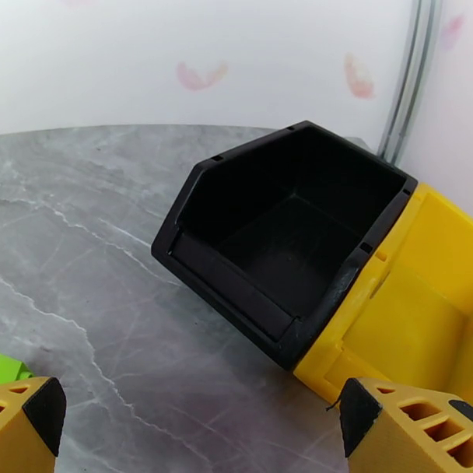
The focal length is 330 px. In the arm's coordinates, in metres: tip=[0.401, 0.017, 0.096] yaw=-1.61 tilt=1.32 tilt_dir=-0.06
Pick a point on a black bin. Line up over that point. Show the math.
Black bin: at (274, 224)
Going straight down, the gripper lands at: (194, 452)
Offset right in the picture ≈ 0.070 m
Offset up in the picture ≈ 0.187 m
Picture right, in the arm's axes = (cos(yaw), sin(yaw)) = (cos(-1.61), sin(-1.61)) = (-0.039, -0.999)
Picture up, in the arm's axes = (-sin(yaw), cos(yaw)) = (0.999, -0.039)
Move = offset right · picture right + offset up · picture up = 0.070 · (-0.039, -0.999) + 0.187 · (0.999, -0.039) = (0.184, -0.077) m
Goal = tip + move = (0.401, 0.017) + (0.184, -0.077) = (0.585, -0.060) m
Length of the move = √(0.184² + (-0.077)²) = 0.199 m
Lined up already (within 0.02 m)? 0.199 ≥ 0.02, so no
